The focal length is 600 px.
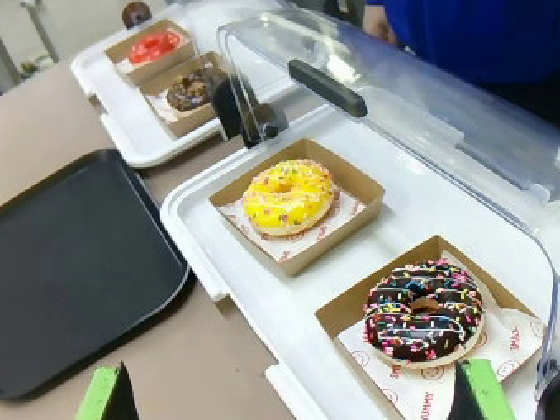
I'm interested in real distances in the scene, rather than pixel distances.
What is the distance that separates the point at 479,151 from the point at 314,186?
24.6 centimetres

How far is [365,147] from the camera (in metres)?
0.663

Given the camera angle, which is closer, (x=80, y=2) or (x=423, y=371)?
(x=423, y=371)

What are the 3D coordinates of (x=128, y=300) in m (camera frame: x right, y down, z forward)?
(-0.157, 0.093, 0.599)

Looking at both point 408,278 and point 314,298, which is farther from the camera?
point 314,298

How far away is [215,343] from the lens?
53.0 cm

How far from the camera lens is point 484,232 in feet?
1.720

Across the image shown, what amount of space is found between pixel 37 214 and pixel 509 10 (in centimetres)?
65.9

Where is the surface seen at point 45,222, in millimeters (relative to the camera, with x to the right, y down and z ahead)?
(-308, 18, 743)

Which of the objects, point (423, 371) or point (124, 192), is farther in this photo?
point (124, 192)

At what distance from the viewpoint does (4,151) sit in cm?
91.9

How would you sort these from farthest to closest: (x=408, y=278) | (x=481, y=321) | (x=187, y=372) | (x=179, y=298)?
(x=179, y=298) > (x=187, y=372) > (x=408, y=278) > (x=481, y=321)

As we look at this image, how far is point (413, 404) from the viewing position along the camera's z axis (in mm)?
410

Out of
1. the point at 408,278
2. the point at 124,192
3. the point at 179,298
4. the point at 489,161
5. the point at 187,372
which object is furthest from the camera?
the point at 124,192

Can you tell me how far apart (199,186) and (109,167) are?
19.0 centimetres

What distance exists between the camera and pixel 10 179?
0.847 m

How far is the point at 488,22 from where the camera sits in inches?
26.76

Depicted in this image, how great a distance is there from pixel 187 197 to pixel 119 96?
34.4 centimetres

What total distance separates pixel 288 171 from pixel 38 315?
1.044 ft

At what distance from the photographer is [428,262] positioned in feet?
1.607

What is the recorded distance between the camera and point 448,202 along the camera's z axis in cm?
56.4

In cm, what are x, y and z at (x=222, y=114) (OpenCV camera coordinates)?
(-7.3, -11.8, 73.7)

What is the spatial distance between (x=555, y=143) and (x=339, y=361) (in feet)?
0.788
